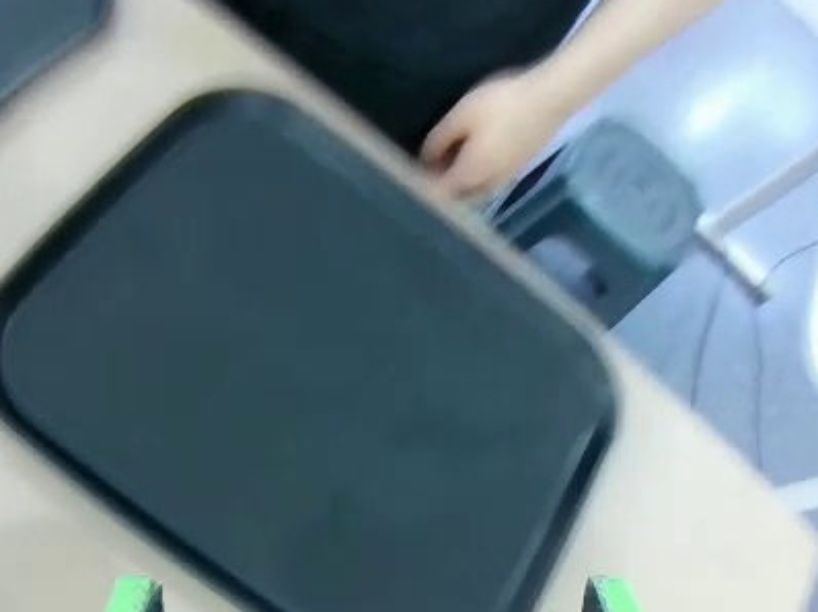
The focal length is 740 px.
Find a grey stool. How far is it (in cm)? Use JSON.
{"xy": [607, 214], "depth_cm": 116.5}
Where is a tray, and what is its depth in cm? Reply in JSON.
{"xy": [251, 339], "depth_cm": 40.9}
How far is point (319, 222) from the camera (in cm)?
44.7
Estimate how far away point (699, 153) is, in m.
1.967
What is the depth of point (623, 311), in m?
1.296
